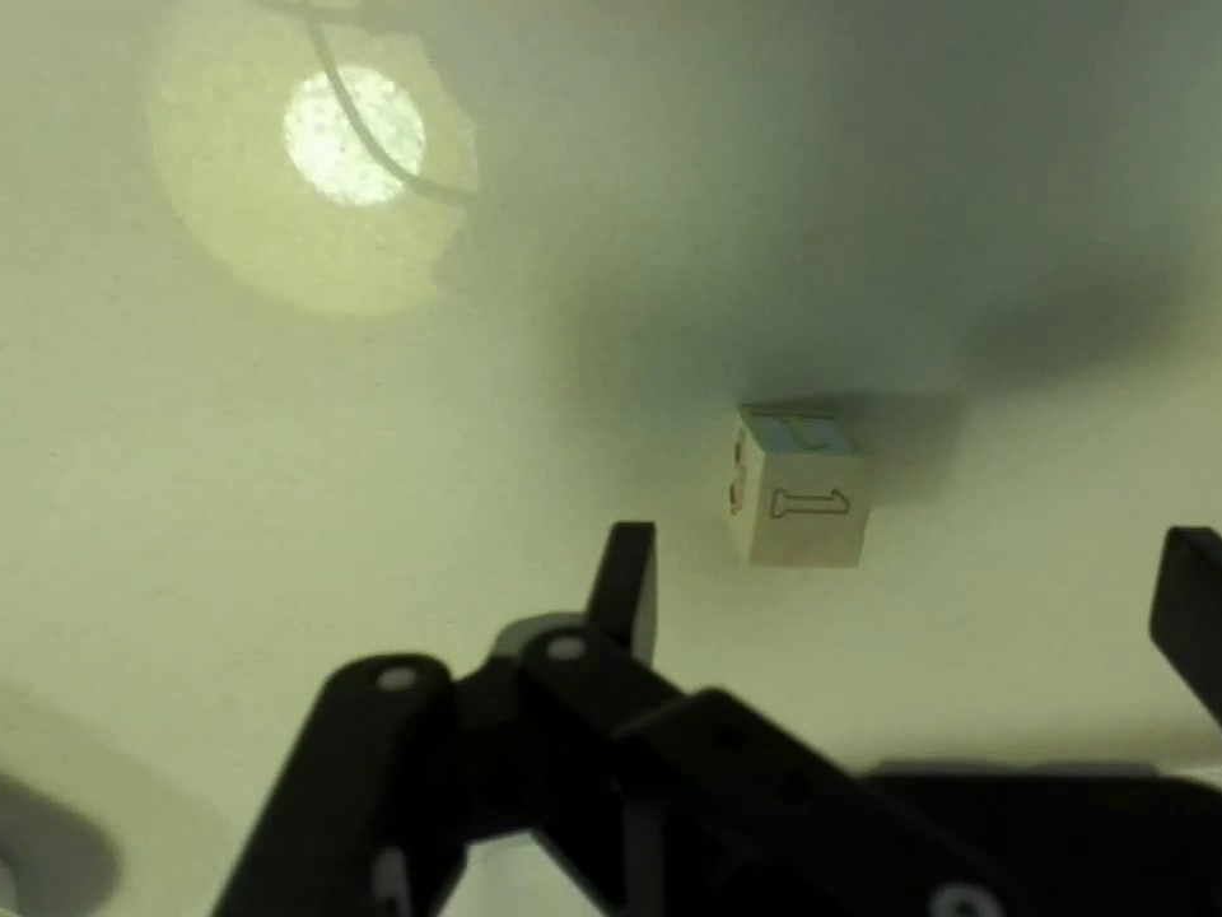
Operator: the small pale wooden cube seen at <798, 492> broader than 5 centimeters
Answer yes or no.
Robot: no
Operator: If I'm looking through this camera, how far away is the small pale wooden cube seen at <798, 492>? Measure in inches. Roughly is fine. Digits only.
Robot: 9
